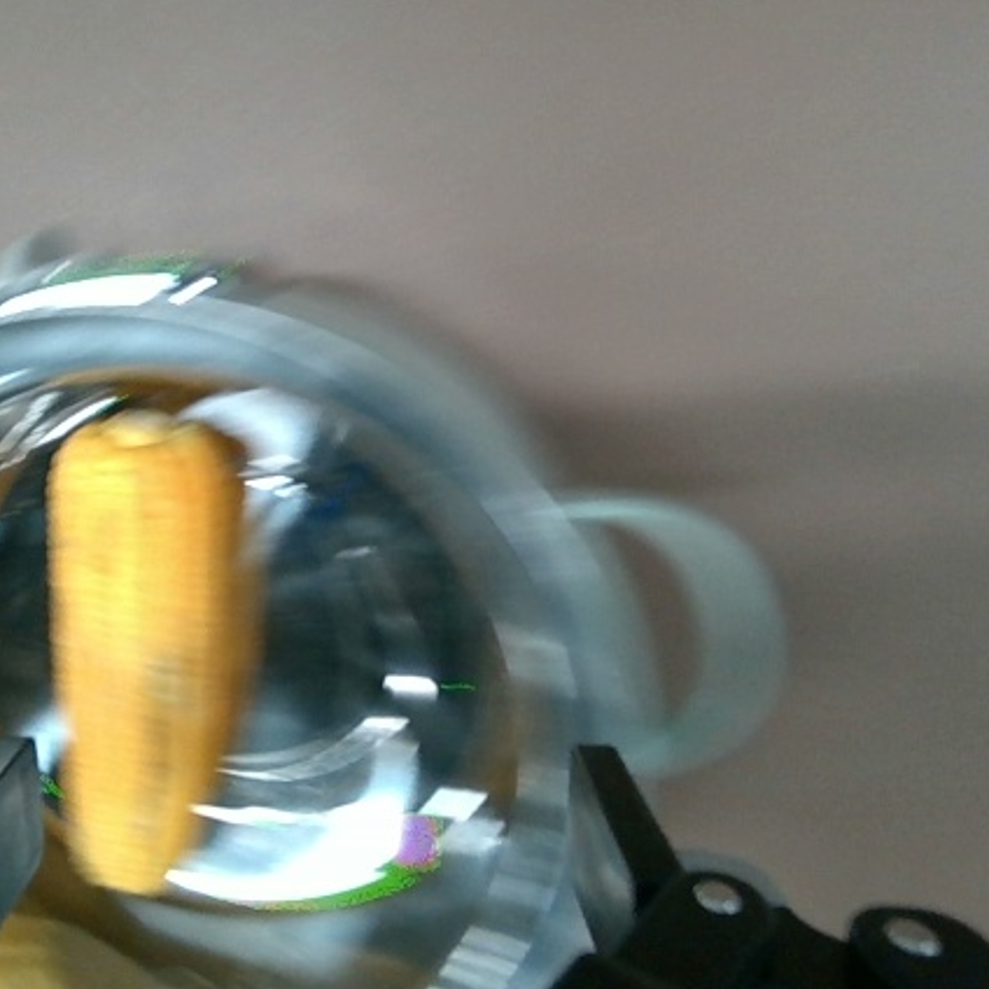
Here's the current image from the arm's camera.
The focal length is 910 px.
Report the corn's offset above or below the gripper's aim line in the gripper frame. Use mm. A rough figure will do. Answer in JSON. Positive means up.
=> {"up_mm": 9}
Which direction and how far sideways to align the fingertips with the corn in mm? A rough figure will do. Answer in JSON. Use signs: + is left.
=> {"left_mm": 47}
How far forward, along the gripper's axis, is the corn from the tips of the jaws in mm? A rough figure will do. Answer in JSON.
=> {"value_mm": 76}
